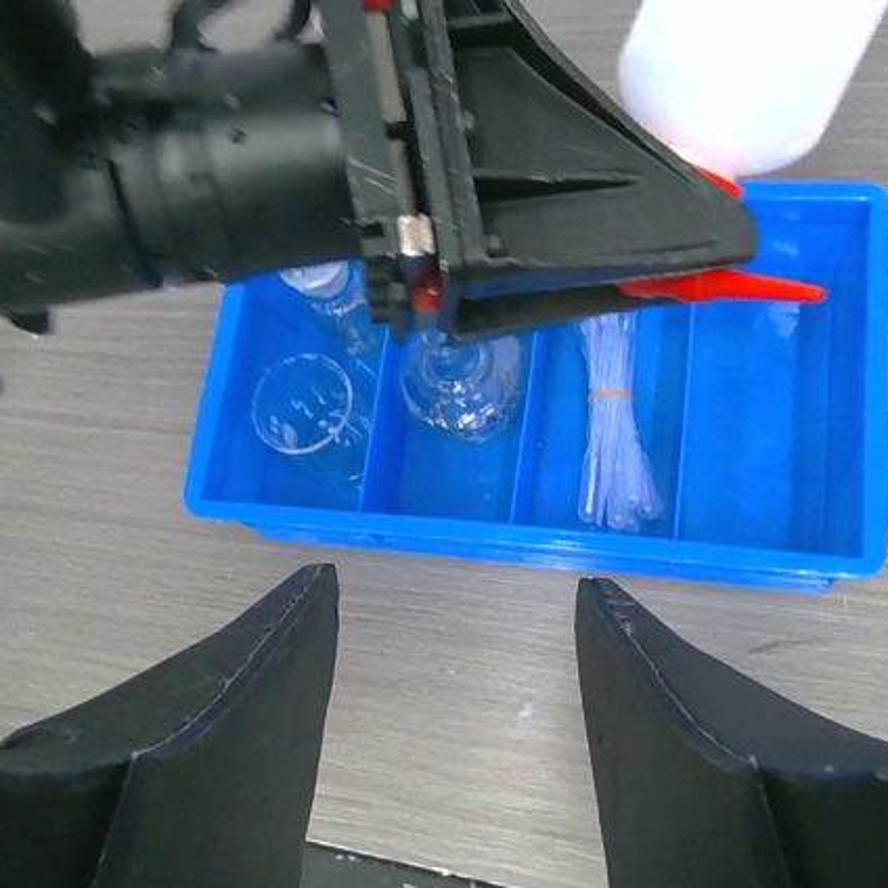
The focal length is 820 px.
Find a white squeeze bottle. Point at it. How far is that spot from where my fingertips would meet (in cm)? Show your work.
Where the fingertips would meet: at (452, 601), depth ≈ 14.9 cm
White squeeze bottle: at (738, 82), depth ≈ 20.5 cm
Ahead = object depth - fingertip depth = 20.5 - 14.9 = 5.6 cm
Right of the fingertips ≈ 7.1 cm
Down from the fingertips ≈ -12.4 cm
Total distance = √(ahead² + right² + down²) = √(5.6² + 7.1² + (-12.4)²) = 15.3 cm
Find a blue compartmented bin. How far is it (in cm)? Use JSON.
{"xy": [765, 398], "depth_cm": 47.0}
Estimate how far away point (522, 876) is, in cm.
43.6
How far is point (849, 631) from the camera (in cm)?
43.4
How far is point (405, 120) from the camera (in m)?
0.19
